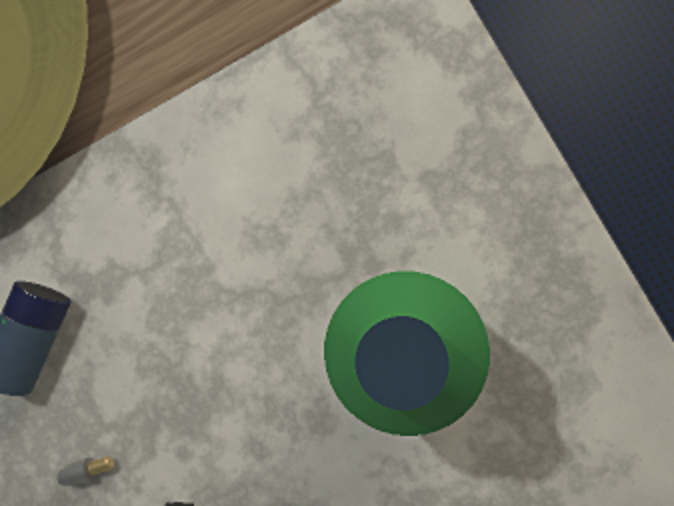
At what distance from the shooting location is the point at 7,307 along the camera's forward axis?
308 mm

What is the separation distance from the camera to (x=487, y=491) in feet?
0.946

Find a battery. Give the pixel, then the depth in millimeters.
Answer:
[23, 339], 306 millimeters

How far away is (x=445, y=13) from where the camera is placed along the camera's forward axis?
0.318 meters

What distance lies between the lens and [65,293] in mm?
337

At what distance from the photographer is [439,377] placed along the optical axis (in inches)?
6.75

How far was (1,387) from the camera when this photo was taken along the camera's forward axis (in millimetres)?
304

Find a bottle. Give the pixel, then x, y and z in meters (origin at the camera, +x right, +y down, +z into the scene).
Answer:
(407, 353), at (0.022, 0.033, 0.174)

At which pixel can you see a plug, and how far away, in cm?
[83, 471], 30.9 cm

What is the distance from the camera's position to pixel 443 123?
312mm
